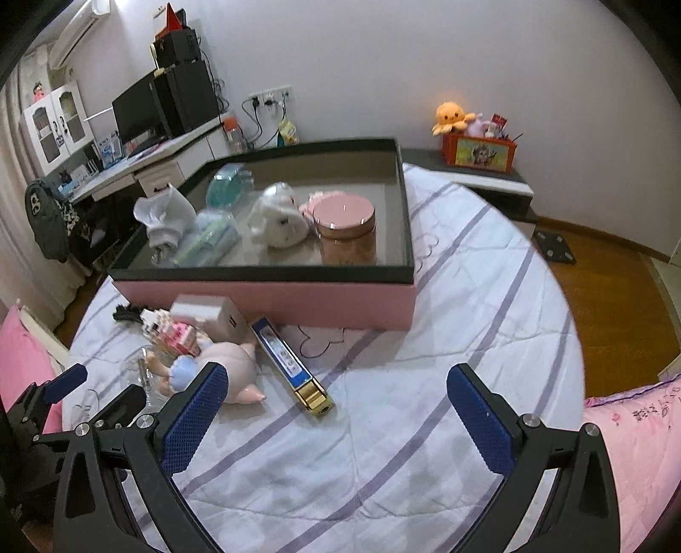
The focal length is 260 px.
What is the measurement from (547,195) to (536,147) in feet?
1.055

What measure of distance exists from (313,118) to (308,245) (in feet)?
4.043

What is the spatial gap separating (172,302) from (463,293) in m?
0.242

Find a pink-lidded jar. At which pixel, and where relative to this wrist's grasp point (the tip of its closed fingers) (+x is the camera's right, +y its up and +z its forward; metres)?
[346,228], offset (0.006, 0.078, 0.042)

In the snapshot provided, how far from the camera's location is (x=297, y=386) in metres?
0.145

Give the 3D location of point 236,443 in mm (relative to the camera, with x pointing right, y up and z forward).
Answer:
(-62, -96, 137)

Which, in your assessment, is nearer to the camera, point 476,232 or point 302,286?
point 302,286

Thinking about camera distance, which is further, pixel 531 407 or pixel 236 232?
pixel 236 232

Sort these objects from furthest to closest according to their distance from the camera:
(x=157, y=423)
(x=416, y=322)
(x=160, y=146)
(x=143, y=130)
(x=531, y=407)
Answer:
1. (x=143, y=130)
2. (x=160, y=146)
3. (x=416, y=322)
4. (x=531, y=407)
5. (x=157, y=423)

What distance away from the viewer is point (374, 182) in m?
0.312

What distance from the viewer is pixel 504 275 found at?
0.629 ft

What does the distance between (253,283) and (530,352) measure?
0.643 ft

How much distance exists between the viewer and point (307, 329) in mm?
190

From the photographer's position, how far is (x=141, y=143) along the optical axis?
119.4 centimetres

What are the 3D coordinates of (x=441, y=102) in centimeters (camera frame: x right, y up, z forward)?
(50.5, 90.6, 94.0)

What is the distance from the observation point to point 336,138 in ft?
3.948

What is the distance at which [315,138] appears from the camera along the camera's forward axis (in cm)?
122.1

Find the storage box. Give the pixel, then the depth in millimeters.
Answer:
[273, 298], 170 millimeters

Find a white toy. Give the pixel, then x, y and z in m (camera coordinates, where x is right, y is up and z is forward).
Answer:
(279, 219), at (-0.049, 0.062, 0.218)

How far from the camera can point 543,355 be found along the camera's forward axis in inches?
5.52
